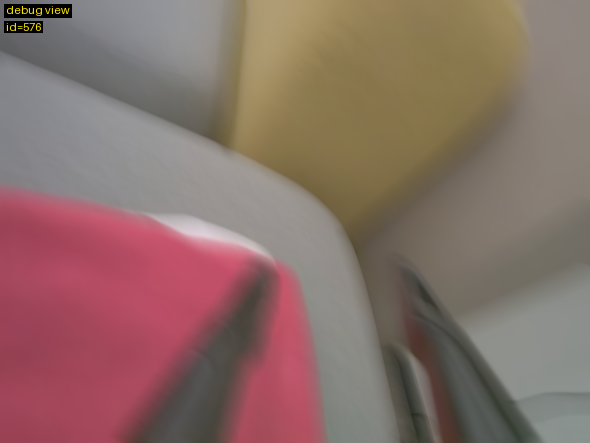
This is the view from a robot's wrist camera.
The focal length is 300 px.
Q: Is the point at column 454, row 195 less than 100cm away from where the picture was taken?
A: yep
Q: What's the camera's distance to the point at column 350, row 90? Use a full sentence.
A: The distance from the camera to the point at column 350, row 90 is 39.4cm.
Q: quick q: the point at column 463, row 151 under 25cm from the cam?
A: nope
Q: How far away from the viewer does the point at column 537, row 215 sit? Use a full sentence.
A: In this image, the depth of the point at column 537, row 215 is roughly 36.7cm.
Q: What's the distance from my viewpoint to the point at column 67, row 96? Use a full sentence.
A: The scene depth at the point at column 67, row 96 is 28.9cm.
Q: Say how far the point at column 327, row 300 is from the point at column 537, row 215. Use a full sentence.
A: The direct distance between the point at column 327, row 300 and the point at column 537, row 215 works out to 30.6cm.
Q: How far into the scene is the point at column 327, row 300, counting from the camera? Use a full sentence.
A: Along the camera's viewing axis, the point at column 327, row 300 is 31.4cm out.
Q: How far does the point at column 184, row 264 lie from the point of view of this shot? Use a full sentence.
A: The distance from the camera to the point at column 184, row 264 is 15.9cm.
